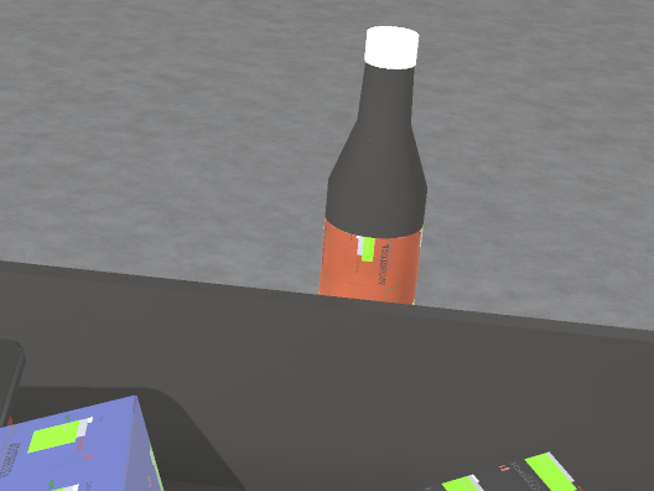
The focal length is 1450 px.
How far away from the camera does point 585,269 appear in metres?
2.82

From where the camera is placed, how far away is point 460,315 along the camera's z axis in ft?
2.48

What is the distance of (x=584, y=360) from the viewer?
75.4cm

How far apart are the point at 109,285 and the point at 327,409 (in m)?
0.13

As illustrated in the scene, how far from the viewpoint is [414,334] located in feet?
2.48

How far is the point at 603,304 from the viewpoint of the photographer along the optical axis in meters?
2.68

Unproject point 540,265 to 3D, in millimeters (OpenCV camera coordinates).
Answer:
(413, 40, 2818)

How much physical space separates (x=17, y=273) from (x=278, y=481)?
0.18 meters

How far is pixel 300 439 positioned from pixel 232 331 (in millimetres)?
73

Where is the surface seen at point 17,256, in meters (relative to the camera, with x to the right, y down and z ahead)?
(-0.572, 0.019, 2.665)

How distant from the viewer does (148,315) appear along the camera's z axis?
0.76 meters

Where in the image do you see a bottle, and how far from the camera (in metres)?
(378,184), 0.846 metres

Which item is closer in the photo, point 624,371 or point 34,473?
point 34,473

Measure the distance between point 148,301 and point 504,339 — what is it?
0.615ft

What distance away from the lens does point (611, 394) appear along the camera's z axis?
0.76m

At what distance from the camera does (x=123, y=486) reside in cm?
51.0
